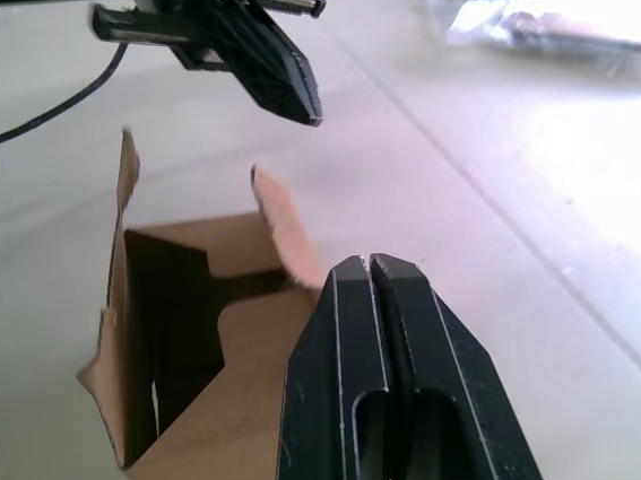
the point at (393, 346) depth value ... 0.07 m
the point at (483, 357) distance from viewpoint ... 0.06 m
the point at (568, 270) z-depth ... 0.26 m
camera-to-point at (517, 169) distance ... 0.33 m
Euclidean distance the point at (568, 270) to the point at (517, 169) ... 0.10 m
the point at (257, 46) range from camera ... 0.20 m
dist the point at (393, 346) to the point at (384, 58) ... 0.42 m
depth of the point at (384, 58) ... 0.43 m
